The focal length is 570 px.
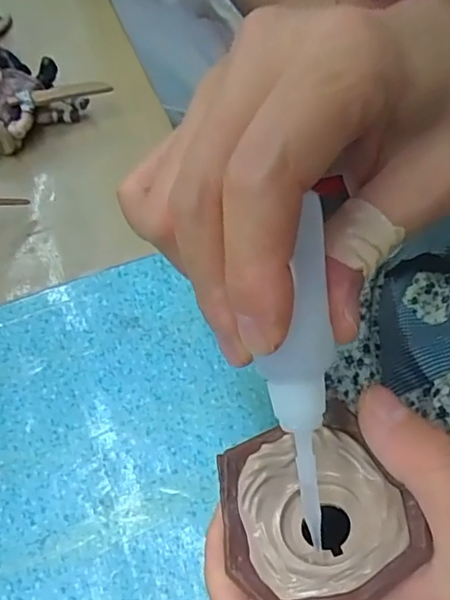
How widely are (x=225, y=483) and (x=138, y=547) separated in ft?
0.28

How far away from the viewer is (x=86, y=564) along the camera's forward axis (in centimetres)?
23.7

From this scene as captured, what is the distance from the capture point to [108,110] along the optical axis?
37.7 cm

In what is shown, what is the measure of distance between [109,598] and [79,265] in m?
0.17

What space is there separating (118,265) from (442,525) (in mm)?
219

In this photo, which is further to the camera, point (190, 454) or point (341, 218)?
point (190, 454)

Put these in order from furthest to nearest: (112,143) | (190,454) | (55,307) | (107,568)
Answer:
(112,143), (55,307), (190,454), (107,568)

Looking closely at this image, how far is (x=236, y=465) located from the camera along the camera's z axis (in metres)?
0.18

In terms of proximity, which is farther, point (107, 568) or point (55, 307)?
point (55, 307)

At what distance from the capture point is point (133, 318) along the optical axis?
301 millimetres

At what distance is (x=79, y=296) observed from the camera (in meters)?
0.31

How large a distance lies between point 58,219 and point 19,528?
0.17m

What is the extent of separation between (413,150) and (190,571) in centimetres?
18.6

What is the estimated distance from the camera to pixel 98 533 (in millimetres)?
244

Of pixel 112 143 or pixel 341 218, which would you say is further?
pixel 112 143

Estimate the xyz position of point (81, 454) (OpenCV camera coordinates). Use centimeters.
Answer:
(-6.9, 7.5, 26.3)

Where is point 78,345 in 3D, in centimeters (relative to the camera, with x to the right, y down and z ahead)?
(-7.6, 2.5, 29.3)

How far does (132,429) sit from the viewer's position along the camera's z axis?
269 mm

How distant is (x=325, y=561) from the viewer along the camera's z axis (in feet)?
0.54

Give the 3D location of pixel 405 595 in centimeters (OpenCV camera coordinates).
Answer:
(5.2, 8.6, 15.3)

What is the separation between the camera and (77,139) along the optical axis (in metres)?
0.36

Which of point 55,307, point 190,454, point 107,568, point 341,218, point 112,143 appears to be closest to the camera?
point 341,218

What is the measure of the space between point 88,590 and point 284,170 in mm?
198
